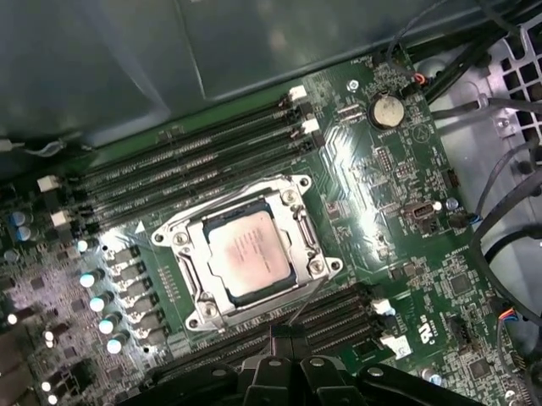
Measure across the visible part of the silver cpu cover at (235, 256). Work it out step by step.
True size ≈ 8.3 cm
Opposite edges: (184, 277), (312, 226)
Apparent size = √((312 − 184)² + (277 − 226)²) = 138 px
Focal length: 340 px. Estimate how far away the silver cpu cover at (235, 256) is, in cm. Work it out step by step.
Distance = focal length × true size / apparent size = 340 × 8.3 / 138 = 20.4 cm
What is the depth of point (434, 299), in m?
0.218
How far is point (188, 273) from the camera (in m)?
0.200
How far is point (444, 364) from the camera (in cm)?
21.9
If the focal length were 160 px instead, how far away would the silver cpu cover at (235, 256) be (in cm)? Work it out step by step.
Distance = focal length × true size / apparent size = 160 × 8.3 / 138 = 9.6 cm
